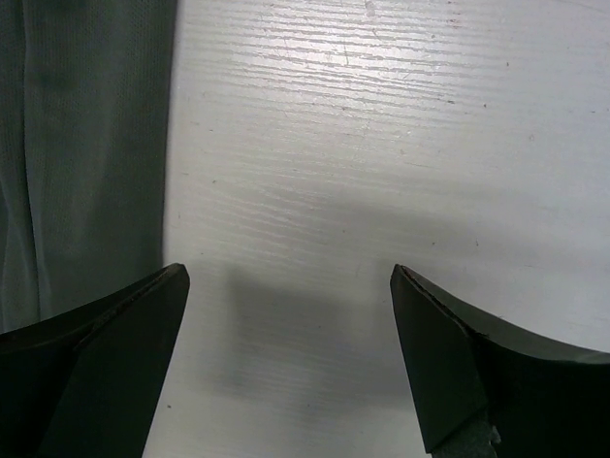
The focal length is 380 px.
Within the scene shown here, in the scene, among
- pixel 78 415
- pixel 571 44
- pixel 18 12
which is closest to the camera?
pixel 78 415

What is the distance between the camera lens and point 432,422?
0.343 feet

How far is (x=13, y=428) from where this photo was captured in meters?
0.06

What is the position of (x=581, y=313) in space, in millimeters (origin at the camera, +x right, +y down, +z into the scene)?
(126, 39, 171)

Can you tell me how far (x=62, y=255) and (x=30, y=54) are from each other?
0.10 meters

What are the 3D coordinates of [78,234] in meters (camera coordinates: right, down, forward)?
(-0.116, 0.003, 0.192)

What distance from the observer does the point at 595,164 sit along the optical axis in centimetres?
15.7

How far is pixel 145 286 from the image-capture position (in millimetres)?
114

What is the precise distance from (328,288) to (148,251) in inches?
3.60

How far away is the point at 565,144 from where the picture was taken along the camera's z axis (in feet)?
0.52

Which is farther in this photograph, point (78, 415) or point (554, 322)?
point (554, 322)

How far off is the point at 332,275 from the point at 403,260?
34 mm

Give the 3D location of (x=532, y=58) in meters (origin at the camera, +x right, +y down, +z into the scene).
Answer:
(0.092, -0.069, 0.152)

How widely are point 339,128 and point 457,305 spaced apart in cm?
9.5

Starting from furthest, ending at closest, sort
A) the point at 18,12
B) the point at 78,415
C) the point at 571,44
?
the point at 18,12
the point at 571,44
the point at 78,415

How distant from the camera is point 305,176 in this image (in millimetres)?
173

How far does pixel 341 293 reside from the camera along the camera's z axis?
18.3 cm

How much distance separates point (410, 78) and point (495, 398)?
0.13 m

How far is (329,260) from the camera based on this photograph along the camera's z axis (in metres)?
0.18

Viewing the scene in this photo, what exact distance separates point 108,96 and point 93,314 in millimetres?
122

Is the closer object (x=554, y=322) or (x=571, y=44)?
(x=571, y=44)

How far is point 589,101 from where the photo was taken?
0.15 metres

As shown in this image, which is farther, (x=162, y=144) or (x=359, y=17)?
(x=162, y=144)
